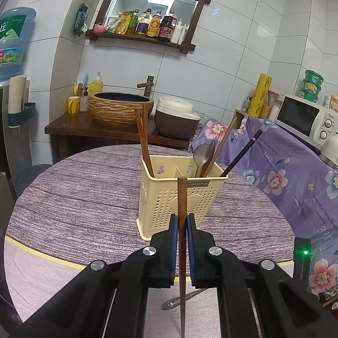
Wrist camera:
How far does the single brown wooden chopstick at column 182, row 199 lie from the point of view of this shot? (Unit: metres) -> 0.118 metres
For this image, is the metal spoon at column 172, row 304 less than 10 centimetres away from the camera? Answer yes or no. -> no
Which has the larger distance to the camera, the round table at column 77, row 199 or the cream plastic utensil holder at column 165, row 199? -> the round table
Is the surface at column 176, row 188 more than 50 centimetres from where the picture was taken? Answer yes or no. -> no
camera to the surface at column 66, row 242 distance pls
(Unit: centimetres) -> 25.9 centimetres
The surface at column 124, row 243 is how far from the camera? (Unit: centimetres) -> 29.7 centimetres
